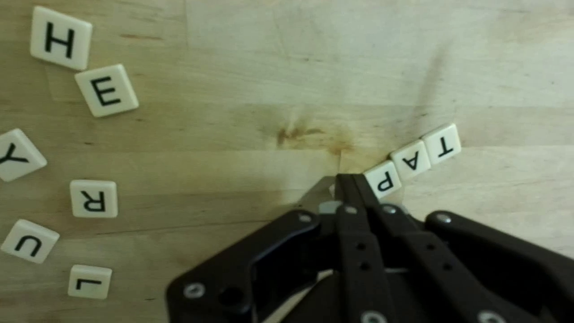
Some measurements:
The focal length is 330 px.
Find the real distance, not the image one, between the point at 454,194 and the point at 349,307.
[A] 12.6 in
[B] 53.0 in
[C] 25.8 in
[D] 6.1 in
=> D
Find the real distance, not the image one, between the tile located at 410,159 and the point at 50,281.
[A] 21.1 in
[B] 13.0 in
[C] 34.4 in
[D] 8.0 in
=> D
Find the real distance, not the image one, between the point at 379,212 and the point at 132,298.
[A] 1.6 in
[B] 3.1 in
[C] 5.9 in
[D] 0.8 in
=> C
Find the real distance, not the image one, between the point at 176,93 and the point at 433,246.
[A] 4.7 in
[B] 2.6 in
=> A
How much distance separates the camera from the tile located at 410,159?
[A] 14.8 in
[B] 10.2 in
[C] 4.8 in
[D] 7.0 in
=> D
How far does the camera sit from the point at 454,194?
[A] 14.1 in
[B] 25.5 in
[C] 7.9 in
[D] 45.8 in
=> C
